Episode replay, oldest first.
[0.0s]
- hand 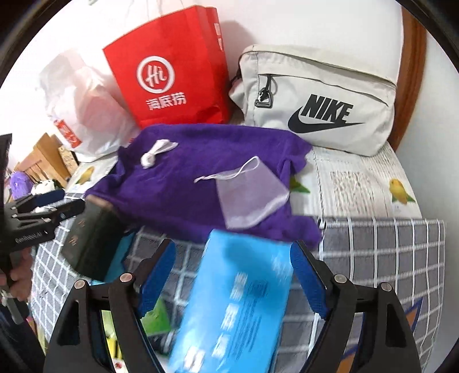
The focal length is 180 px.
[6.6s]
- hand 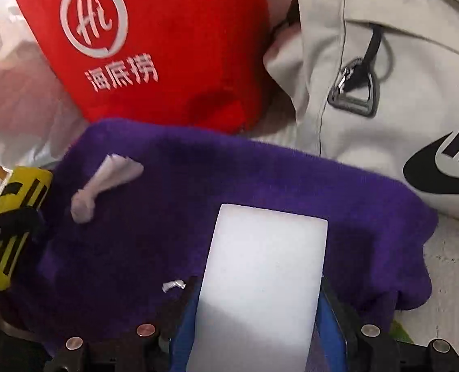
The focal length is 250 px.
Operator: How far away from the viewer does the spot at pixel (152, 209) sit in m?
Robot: 0.209 m
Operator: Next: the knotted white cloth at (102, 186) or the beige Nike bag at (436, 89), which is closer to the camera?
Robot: the beige Nike bag
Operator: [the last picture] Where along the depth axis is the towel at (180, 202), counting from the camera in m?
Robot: 0.207 m
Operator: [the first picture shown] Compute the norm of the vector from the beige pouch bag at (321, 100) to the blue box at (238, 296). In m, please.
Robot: 0.302 m
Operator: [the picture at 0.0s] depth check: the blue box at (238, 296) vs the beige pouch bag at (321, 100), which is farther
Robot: the beige pouch bag
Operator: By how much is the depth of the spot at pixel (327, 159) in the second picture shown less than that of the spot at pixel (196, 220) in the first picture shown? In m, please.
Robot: 0.073 m
